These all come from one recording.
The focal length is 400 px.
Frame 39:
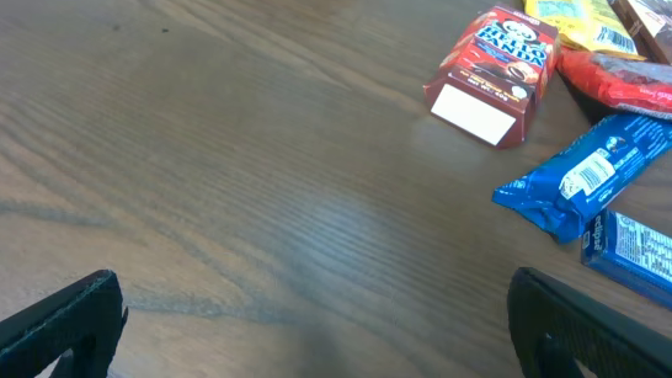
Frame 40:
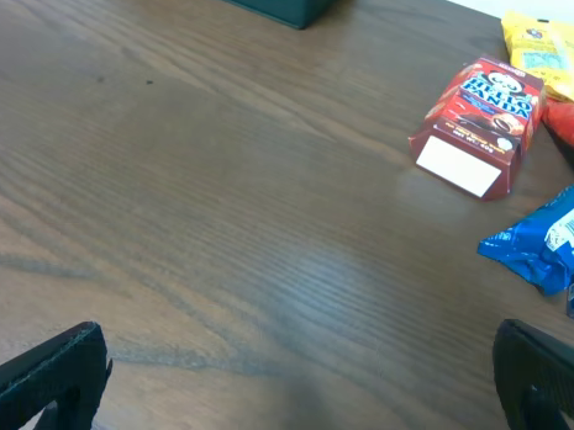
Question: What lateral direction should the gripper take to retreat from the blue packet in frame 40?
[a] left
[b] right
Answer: a

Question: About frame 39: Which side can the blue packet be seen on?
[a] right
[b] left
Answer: a

